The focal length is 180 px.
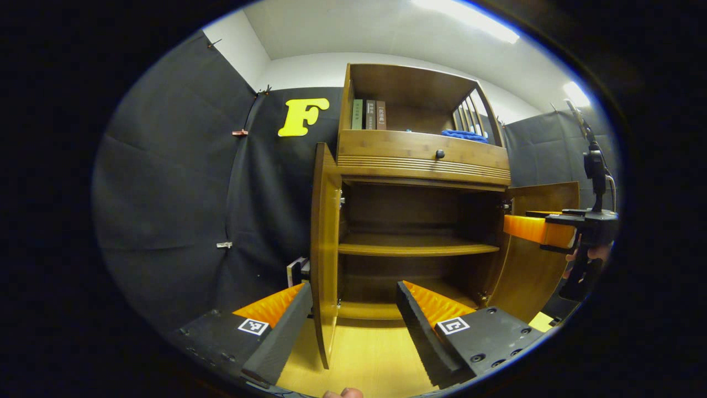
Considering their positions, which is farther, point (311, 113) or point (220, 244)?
point (311, 113)

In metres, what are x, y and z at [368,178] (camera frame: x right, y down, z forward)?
(0.044, -0.073, 0.463)

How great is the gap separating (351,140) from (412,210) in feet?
1.598

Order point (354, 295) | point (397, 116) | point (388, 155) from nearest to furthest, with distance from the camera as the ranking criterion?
point (388, 155)
point (354, 295)
point (397, 116)

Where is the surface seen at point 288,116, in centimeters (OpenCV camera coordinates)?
(-38.7, -59.3, 90.0)

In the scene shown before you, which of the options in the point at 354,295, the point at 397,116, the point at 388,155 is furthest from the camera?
the point at 397,116

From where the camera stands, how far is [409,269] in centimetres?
79.4

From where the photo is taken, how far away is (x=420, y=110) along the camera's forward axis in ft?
2.668

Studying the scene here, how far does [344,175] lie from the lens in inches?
18.22

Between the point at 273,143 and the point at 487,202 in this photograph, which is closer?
the point at 487,202

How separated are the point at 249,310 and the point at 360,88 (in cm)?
94.6

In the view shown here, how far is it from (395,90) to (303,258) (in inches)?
39.35

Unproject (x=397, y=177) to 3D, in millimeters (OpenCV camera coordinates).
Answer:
(121, -75, 451)

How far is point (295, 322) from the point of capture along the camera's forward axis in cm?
9.1

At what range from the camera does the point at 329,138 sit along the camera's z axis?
0.911 meters

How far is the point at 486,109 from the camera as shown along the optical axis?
0.432 metres

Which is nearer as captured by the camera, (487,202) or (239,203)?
(487,202)

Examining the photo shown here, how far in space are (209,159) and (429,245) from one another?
104.1 cm

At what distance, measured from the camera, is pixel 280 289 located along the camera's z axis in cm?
92.1

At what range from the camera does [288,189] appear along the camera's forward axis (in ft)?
2.945

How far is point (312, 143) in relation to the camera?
0.905m

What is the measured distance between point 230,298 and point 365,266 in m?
0.884

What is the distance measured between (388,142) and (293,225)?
69.2 centimetres
